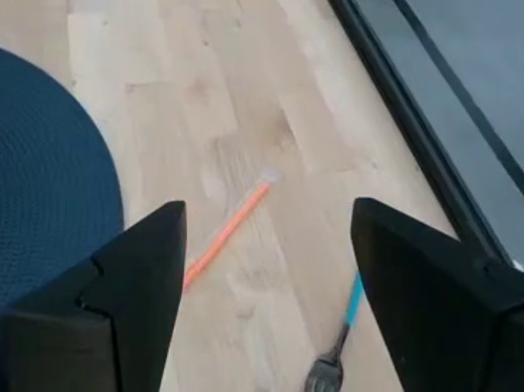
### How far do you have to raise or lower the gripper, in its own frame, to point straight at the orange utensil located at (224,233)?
Down: 13.5 centimetres.

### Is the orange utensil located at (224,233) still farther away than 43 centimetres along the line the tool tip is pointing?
No.

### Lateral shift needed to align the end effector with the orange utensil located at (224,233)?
Left: 1.0 centimetres.

